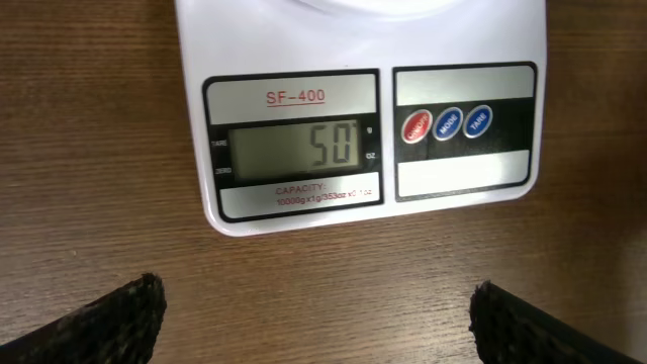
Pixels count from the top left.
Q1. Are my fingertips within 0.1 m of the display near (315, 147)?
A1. yes

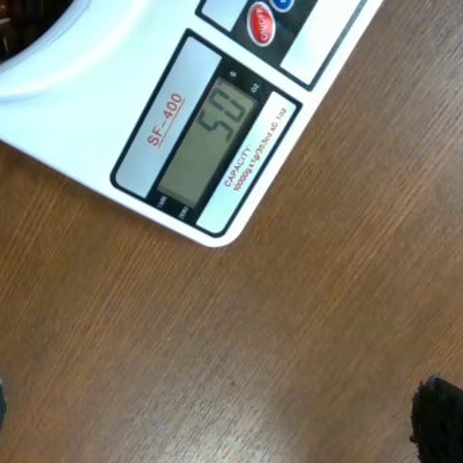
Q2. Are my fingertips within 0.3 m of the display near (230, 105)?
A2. yes

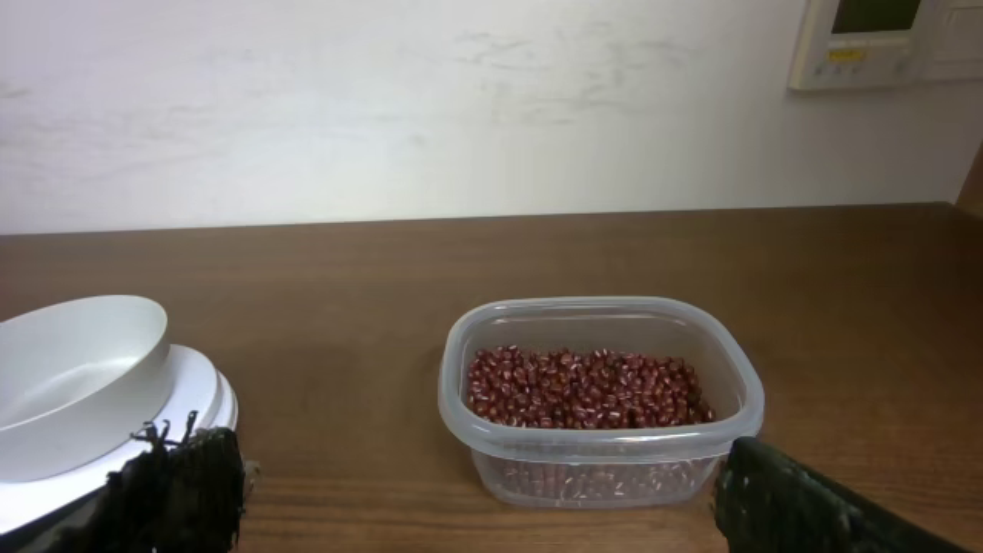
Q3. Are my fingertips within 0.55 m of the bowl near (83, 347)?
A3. yes

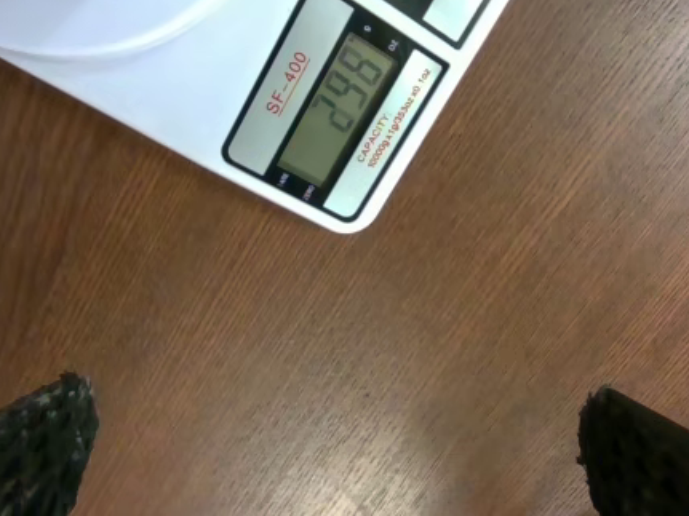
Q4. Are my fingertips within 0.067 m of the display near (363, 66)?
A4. no

